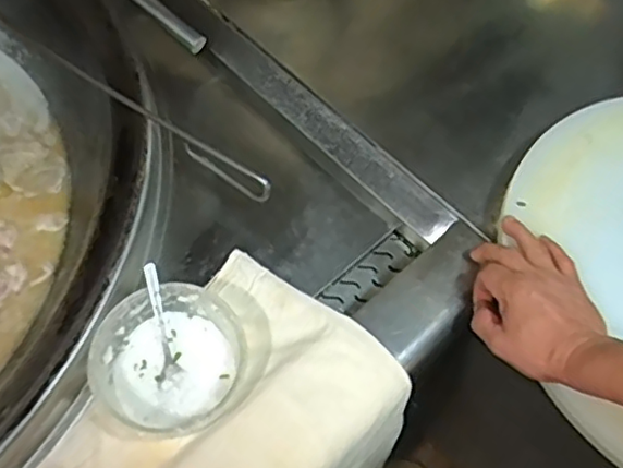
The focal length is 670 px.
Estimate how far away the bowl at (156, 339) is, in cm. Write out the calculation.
Edges: (204, 288), (134, 429)
Real span: about 15.0 cm
Span in pixels = sqrt((204 - 134)^2 + (429 - 288)^2) = 157 px
Distance = focal length * real span / span in pixels = 670 * 15.0 / 157 = 64.0 cm
